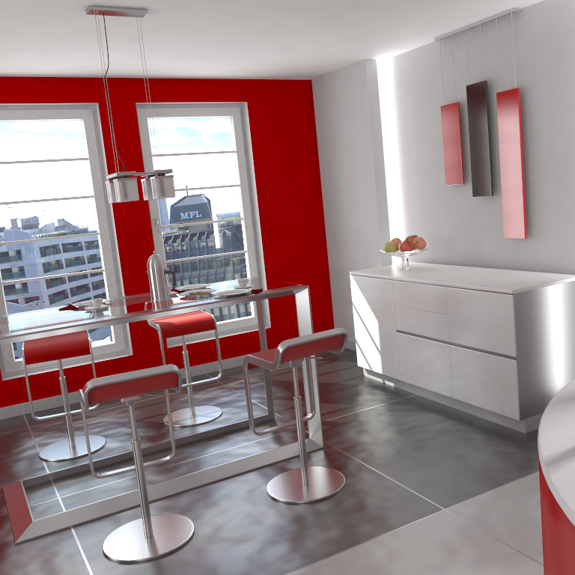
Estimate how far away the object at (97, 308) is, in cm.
369.4
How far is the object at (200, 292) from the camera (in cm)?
391.5
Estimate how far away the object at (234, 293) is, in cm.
378.7
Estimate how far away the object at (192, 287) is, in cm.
419.8
